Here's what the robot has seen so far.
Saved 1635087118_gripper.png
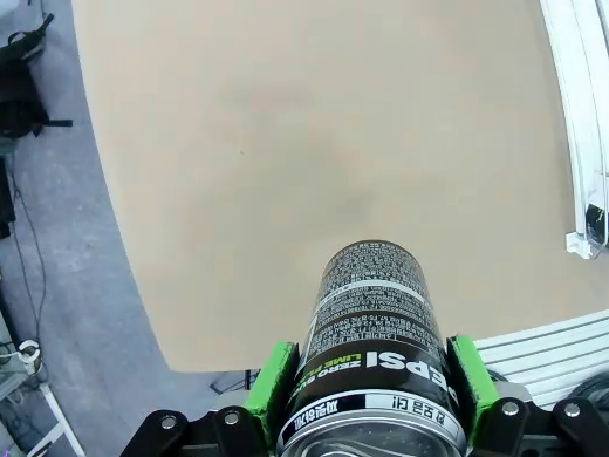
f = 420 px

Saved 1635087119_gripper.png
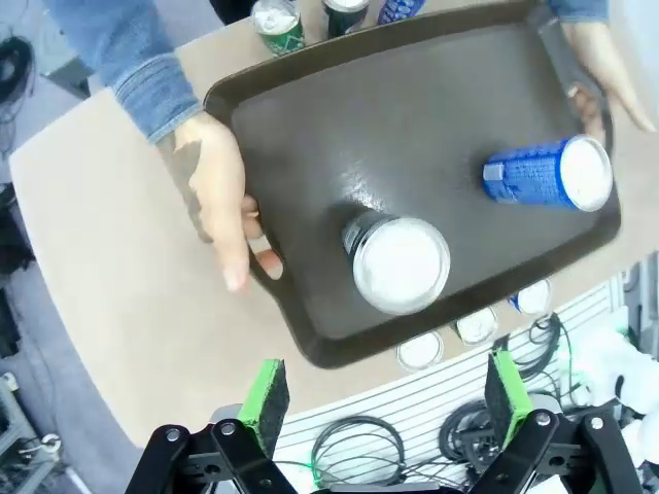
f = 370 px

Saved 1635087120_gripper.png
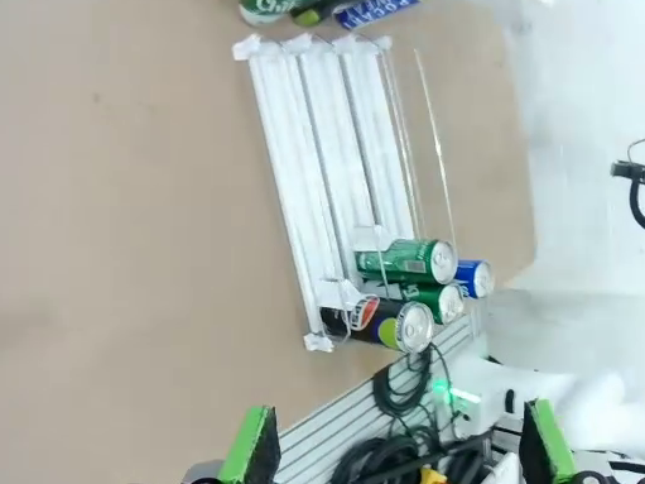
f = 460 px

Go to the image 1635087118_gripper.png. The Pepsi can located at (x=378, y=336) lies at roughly 12.1 centimeters from the camera.
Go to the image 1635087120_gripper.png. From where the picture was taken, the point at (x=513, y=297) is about 197.2 centimeters away.
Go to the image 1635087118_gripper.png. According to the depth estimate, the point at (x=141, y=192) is 45.3 centimeters from the camera.
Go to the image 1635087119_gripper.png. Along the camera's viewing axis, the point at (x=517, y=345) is 72.1 centimeters out.
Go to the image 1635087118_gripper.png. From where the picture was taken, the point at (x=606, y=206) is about 32.5 centimeters away.
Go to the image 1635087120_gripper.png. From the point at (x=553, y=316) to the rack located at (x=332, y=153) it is 165.6 centimeters.
